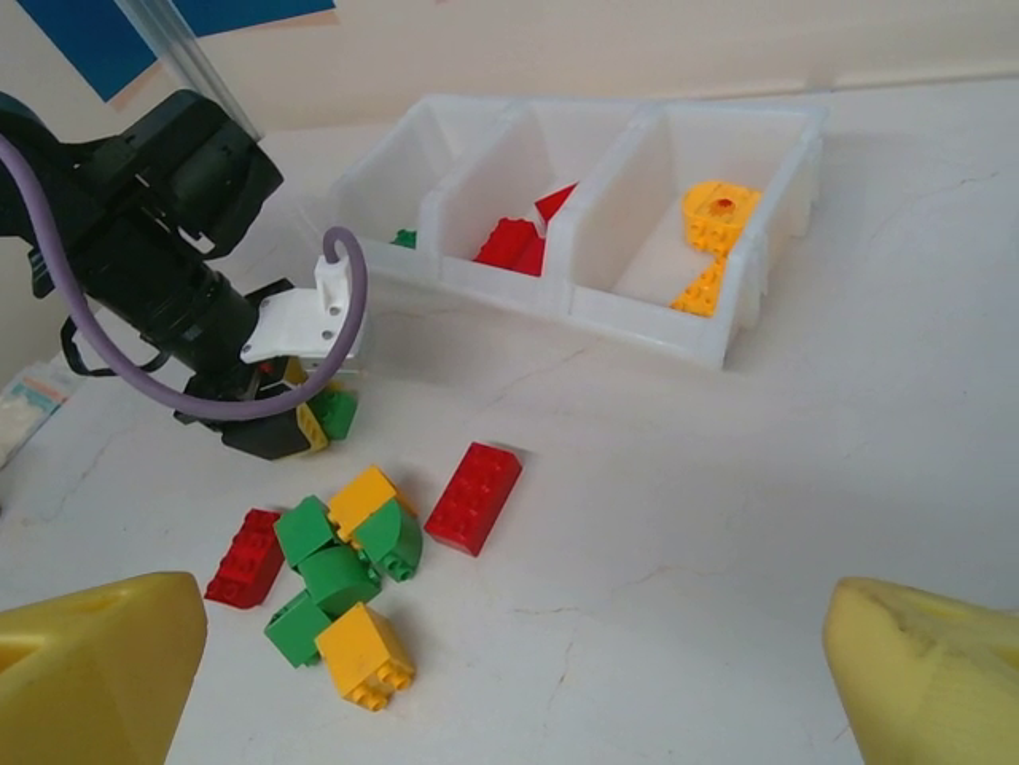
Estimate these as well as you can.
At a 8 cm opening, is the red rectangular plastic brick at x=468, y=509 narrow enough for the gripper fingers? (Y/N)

Y

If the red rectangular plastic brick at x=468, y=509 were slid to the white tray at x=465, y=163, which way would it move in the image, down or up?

Up

